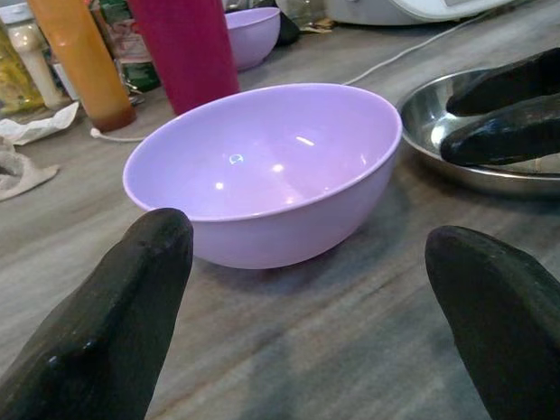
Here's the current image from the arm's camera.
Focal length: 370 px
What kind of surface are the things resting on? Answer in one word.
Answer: Countertop
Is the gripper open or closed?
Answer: The gripper is open.
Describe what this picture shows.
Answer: A light purple bowl sits on a grey, streaked surface between dark gripper fingers, with a shiny metal dish to the right and bottles, another purple bowl and other items behind it.
So how far away from us is the spot at pixel (311, 254) in this picture?
Answer: 6.7 inches
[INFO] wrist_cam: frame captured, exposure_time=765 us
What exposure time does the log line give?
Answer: The log line gives an exposure time of 765 us.
Along the viewing direction, how far away is the spot at pixel (201, 23)?
Answer: 14.5 inches
